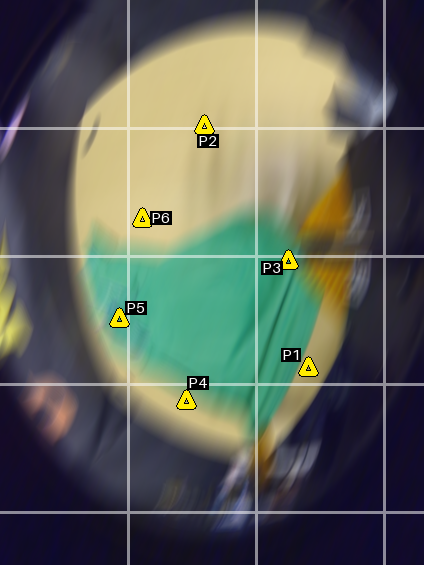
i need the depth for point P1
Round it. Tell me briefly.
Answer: Point P1 lies at roughly 24 centimetres from the camera.
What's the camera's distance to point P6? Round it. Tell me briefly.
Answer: The estimated depth of point P6 from the camera is 27 centimetres.
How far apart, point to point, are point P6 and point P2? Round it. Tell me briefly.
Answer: The real-world distance between point P6 and point P2 is approximately 18 centimetres.
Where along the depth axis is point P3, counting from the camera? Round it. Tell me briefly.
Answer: The estimated depth of point P3 from the camera is 18 centimetres.
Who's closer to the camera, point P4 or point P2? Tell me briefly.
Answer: Out of point P4 and point P2, closest to the camera is point P2.
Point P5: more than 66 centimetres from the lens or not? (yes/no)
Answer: no
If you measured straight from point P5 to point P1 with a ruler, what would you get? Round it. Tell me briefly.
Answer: Measured in 3D, the distance from point P5 to point P1 is 44 centimetres.
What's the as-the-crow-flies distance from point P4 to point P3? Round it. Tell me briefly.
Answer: Point P4 and point P3 are 42 centimetres apart.
